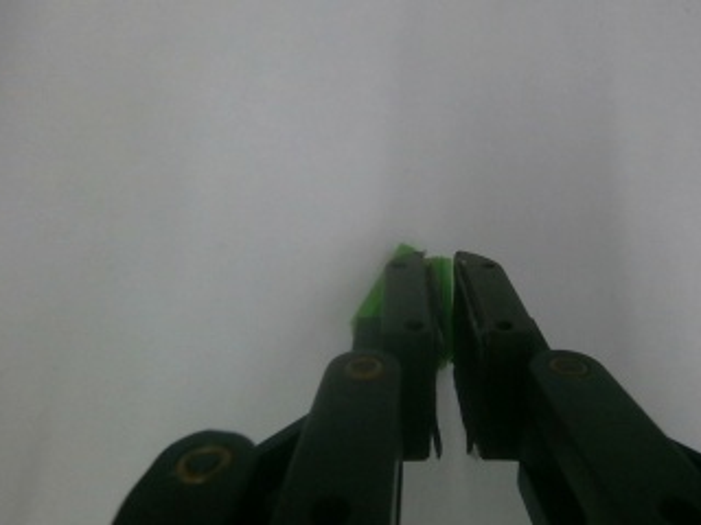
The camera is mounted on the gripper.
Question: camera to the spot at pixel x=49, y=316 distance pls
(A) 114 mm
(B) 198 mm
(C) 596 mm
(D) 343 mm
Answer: (A)

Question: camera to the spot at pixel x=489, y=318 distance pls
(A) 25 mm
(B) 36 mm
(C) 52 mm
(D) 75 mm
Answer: (D)

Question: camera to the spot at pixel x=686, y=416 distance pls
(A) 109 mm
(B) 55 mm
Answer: (A)

